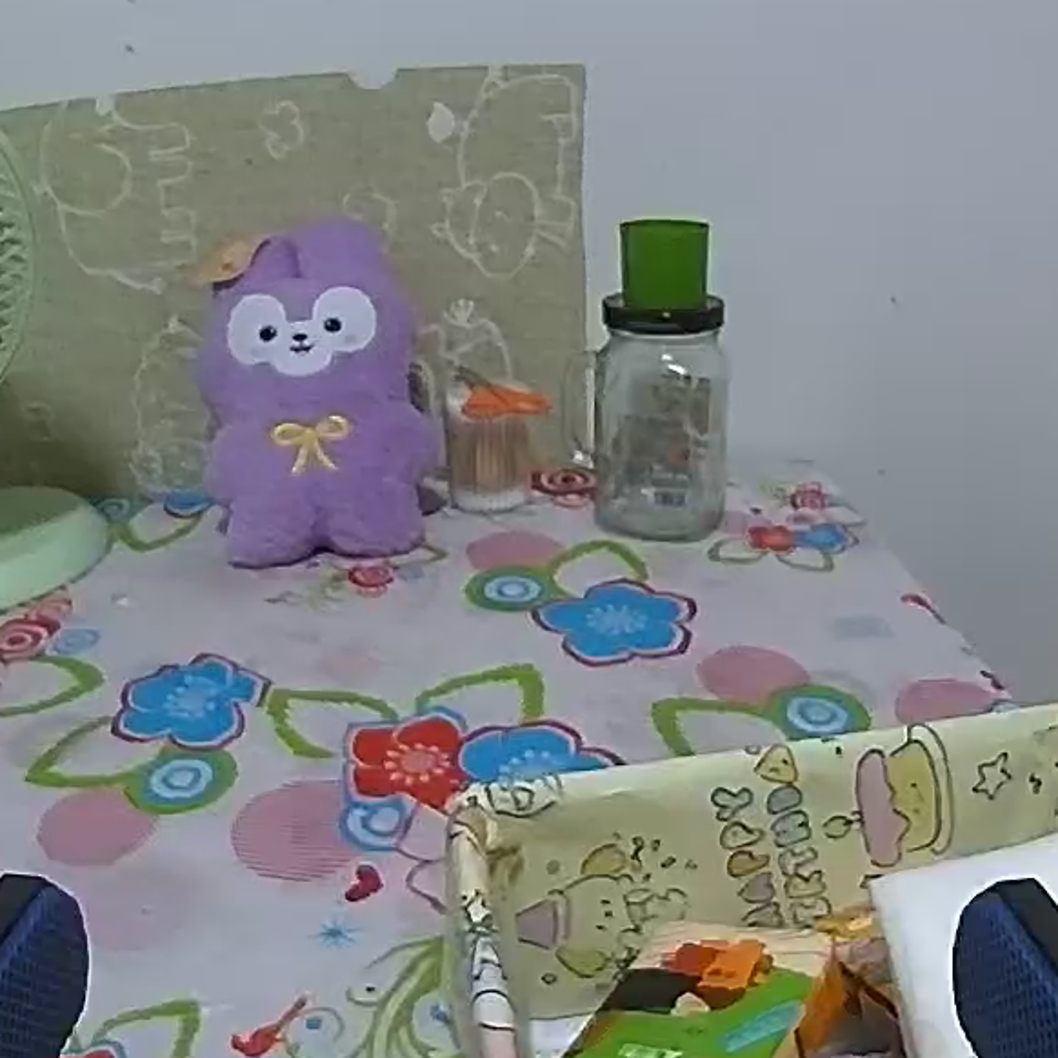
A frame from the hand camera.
Would turning the camera to the right make the purple plush toy drift toward the edge of the frame?
(a) yes
(b) no
a
Splitting the photo down the middle, which half would be wrong to throw away if the purple plush toy is needed, right or left?
(a) left
(b) right
a
